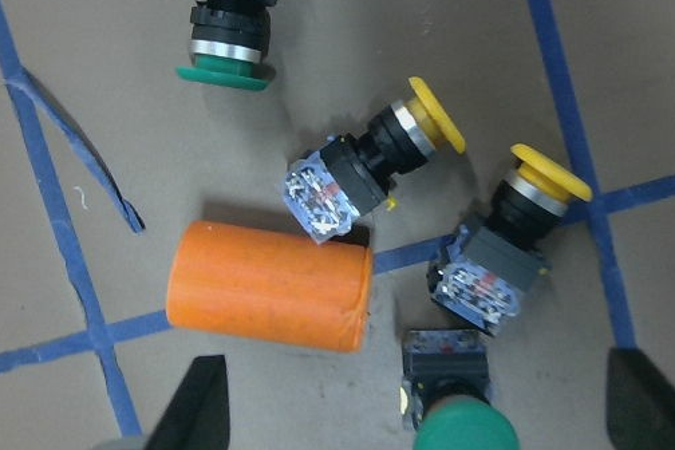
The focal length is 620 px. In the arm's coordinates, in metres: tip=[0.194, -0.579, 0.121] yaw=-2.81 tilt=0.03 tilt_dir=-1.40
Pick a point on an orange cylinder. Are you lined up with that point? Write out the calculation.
Orange cylinder: pixel (245, 281)
Going straight down, the gripper lands at: (391, 243)
Gap right in the picture ≈ -0.060 m
Gap up in the picture ≈ -0.004 m
Picture right, in the arm's axes = (cos(yaw), sin(yaw)) = (cos(-2.81), sin(-2.81)) = (-0.946, -0.326)
Picture up, in the arm's axes = (-sin(yaw), cos(yaw)) = (0.326, -0.946)
Move = gap right × picture right + gap up × picture up = -0.060 × (-0.946, -0.326) + (-0.004) × (0.326, -0.946) = (0.055, 0.023) m
Goal = tip + move = (0.194, -0.579) + (0.055, 0.023) = (0.249, -0.556) m
Length of the move = √(0.055² + 0.023²) = 0.060 m
Lined up (within 0.02 m)? 0.060 ≥ 0.02, so no
